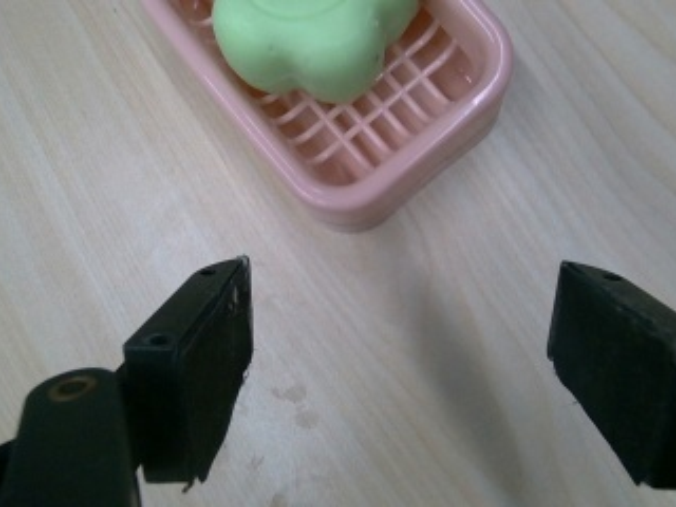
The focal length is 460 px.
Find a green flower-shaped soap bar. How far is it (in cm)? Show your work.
Location: (305, 45)
Opposite edges: (222, 51), (383, 51)
Apparent span = 383 - 222 = 161 px
Real span: about 4.8 cm
Distance = focal length * real span / apparent span = 460 * 4.8 / 161 = 13.7 cm
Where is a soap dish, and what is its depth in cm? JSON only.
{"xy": [355, 153], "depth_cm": 16.2}
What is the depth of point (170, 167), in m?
0.183
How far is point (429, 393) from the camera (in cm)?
16.4
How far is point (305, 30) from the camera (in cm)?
13.0
